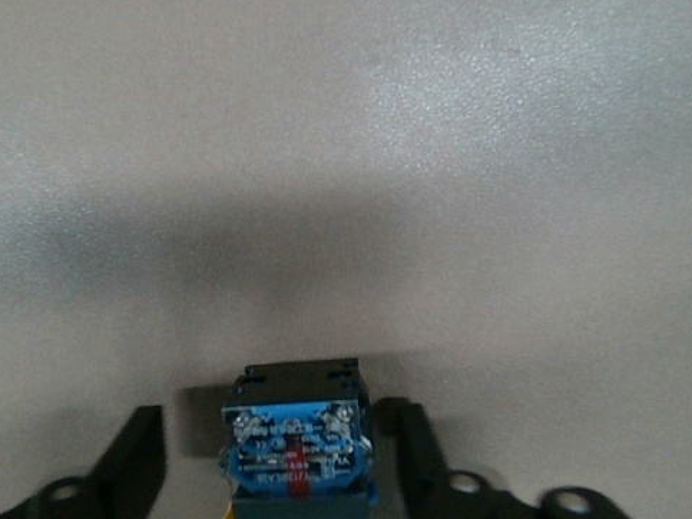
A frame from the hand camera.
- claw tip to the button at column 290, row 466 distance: 0.032 m
